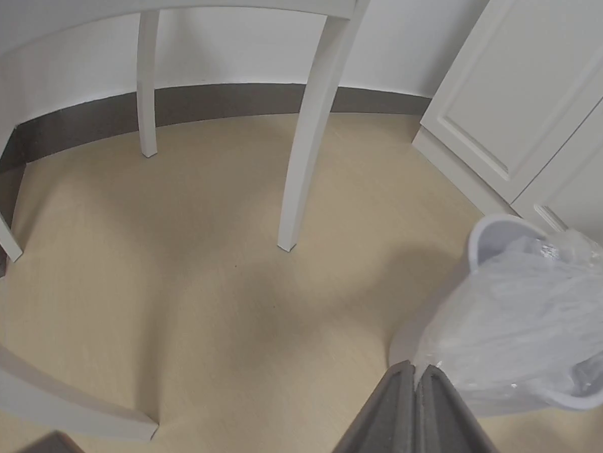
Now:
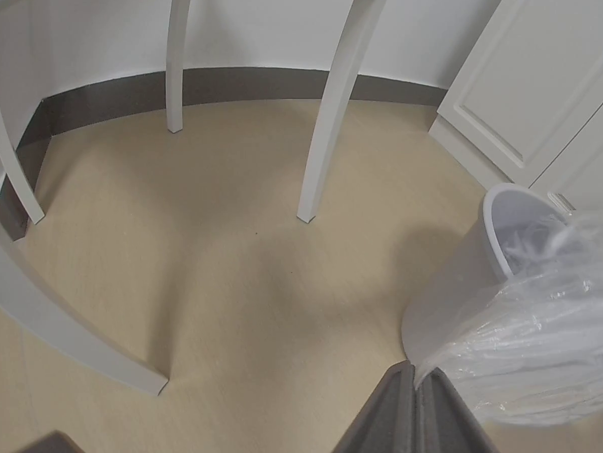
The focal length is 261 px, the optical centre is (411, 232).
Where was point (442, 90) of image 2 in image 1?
[425, 99]
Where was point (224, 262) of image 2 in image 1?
[204, 299]
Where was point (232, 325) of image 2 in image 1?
[217, 365]
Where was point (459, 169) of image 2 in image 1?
[444, 181]
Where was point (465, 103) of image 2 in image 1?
[448, 114]
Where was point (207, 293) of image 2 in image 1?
[189, 332]
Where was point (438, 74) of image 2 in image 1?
[421, 82]
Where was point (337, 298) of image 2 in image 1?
[322, 330]
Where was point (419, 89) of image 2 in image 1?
[401, 99]
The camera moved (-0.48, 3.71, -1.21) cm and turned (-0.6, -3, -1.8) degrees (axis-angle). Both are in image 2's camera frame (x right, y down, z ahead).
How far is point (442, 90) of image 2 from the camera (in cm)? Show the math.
Match in image 1: (425, 99)
Lens distortion: too large to triangulate
Depth by eye ≈ 105.9 cm
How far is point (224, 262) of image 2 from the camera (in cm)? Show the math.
Match in image 1: (204, 299)
Lens distortion: too large to triangulate
Depth by eye ≈ 32.7 cm
